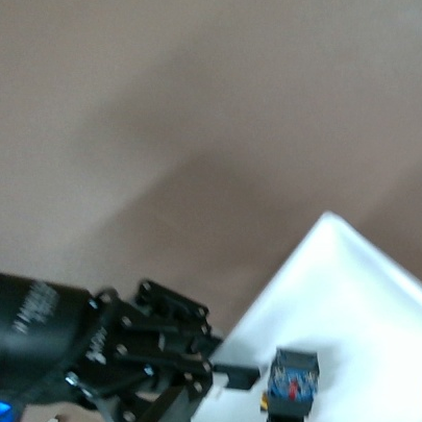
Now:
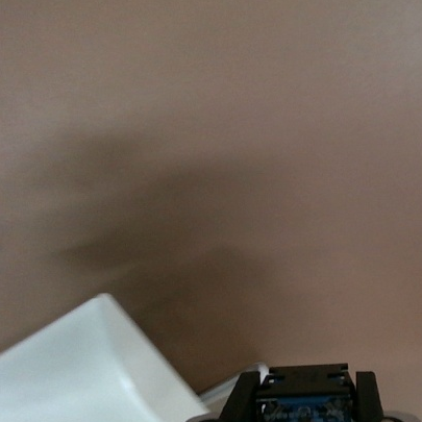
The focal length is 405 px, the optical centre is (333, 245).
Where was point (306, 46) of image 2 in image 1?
out of view
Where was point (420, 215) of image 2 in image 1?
out of view
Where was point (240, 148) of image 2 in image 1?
[356, 19]
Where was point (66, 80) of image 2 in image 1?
[164, 18]
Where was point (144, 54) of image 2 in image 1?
out of view
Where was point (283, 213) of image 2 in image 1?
out of view
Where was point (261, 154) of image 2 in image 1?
[380, 18]
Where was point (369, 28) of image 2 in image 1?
out of view
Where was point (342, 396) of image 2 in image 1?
moved
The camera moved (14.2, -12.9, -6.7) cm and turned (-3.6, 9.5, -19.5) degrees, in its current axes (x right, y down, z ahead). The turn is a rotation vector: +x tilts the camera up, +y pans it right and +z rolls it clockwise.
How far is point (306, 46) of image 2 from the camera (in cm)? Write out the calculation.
Match in image 1: out of view, so can't triangulate
Depth by eye ≈ 42.3 cm
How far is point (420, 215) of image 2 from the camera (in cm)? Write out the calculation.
Match in image 1: out of view, so can't triangulate
Depth by eye ≈ 49.4 cm
